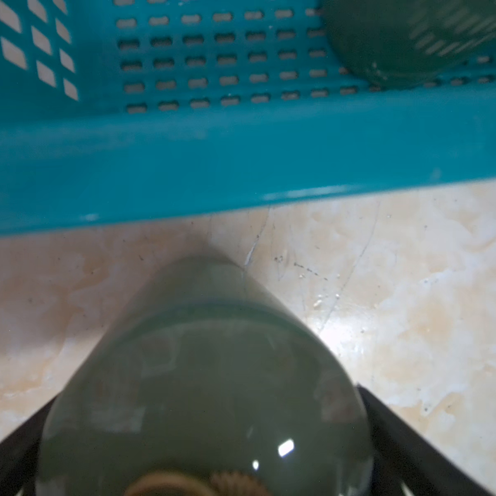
[request] After a horizontal flip of this photo, the gripper would be on which side of the paler green canister at (x=396, y=40): left or right?
[reply] right
[request] To drag the paler green canister at (x=396, y=40) toward the middle of the image, which side of it do you hold, left or right?
[reply] left
